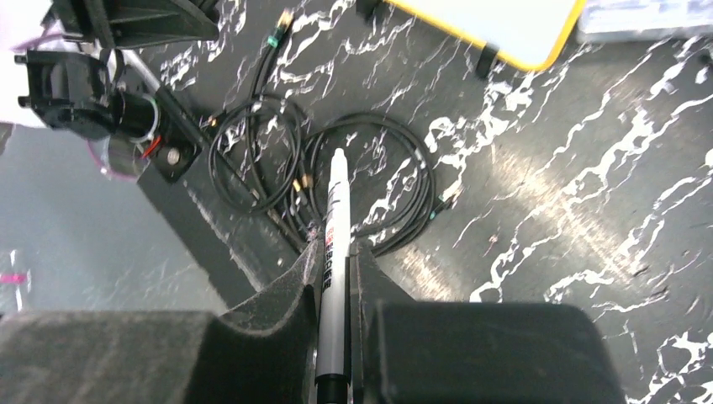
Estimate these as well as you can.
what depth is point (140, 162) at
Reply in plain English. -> Estimated at 20.6 inches.
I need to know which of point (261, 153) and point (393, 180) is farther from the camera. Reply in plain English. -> point (261, 153)
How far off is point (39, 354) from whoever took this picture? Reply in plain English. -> I'd estimate 1.2 inches.
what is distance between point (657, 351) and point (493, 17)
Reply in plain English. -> Somewhere around 12.3 inches.
